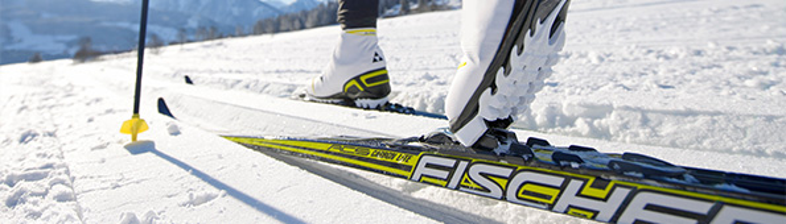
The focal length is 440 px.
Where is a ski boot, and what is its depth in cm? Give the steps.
Pixel: (354, 73)
Opposite edges: (336, 103), (375, 29)
Span in pixels = √((375 − 336)² + (103 − 29)²) = 84 px
Real span ≈ 20.0 cm
Distance = focal length × real span / span in pixels = 440 × 20.0 / 84 = 104.8 cm
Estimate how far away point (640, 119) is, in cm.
79.7
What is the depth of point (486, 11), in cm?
52.7
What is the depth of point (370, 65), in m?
1.05
